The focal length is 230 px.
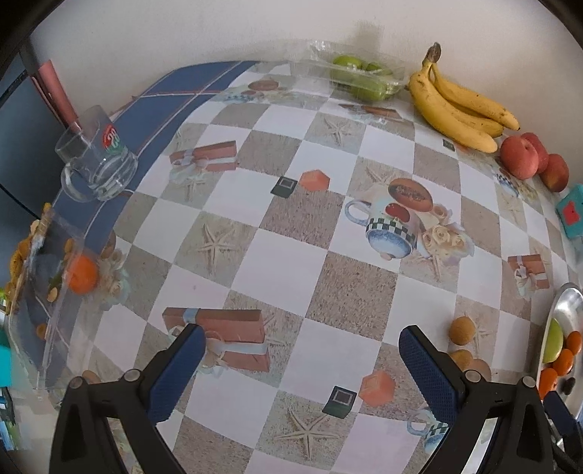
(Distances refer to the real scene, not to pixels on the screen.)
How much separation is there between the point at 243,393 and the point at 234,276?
98 millimetres

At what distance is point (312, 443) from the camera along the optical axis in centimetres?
12.8

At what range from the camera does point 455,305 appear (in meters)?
0.170

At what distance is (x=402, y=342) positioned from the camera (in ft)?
0.321

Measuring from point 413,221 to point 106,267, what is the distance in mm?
334

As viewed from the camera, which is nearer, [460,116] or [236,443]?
[236,443]

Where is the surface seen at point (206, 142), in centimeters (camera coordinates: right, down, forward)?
(-10.8, -12.2, 26.8)

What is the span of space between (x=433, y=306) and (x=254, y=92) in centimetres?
37.8

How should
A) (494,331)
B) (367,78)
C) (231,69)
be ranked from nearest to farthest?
1. (494,331)
2. (367,78)
3. (231,69)

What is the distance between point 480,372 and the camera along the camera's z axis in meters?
0.138

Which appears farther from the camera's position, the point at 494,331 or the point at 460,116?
the point at 460,116

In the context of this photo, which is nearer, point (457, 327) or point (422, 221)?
point (457, 327)

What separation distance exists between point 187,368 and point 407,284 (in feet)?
0.588

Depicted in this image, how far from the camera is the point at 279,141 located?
25.9 cm

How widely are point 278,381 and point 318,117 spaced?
29.7cm

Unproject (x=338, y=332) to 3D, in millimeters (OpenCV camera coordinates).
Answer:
(37, 74, 169)

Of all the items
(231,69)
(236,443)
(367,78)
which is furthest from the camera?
(231,69)

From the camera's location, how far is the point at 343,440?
12.7cm

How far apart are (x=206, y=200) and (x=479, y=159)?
1.227 feet

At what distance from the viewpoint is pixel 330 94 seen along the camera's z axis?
31.3cm

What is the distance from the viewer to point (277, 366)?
6.26 inches

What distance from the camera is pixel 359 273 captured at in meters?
0.189

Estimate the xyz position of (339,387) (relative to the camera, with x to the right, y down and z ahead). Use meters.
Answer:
(0.036, 0.114, 0.148)
